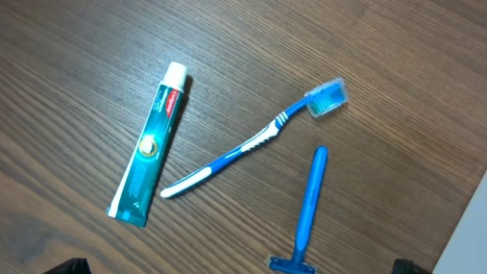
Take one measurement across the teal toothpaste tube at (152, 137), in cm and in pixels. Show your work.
Real size ≈ 14.4 cm
Opposite edges: (124, 222), (177, 64)
Size in the image = sqrt((177 - 124)^2 + (222 - 64)^2) = 167 px
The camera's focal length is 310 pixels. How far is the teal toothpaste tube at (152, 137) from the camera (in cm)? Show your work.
Depth = focal length * real size / size in the image = 310 * 14.4 / 167 = 26.7 cm
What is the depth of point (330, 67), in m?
0.288
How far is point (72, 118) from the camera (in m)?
0.282
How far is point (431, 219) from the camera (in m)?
0.276
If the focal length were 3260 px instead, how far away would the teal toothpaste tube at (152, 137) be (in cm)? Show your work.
Depth = focal length * real size / size in the image = 3260 * 14.4 / 167 = 281.1 cm
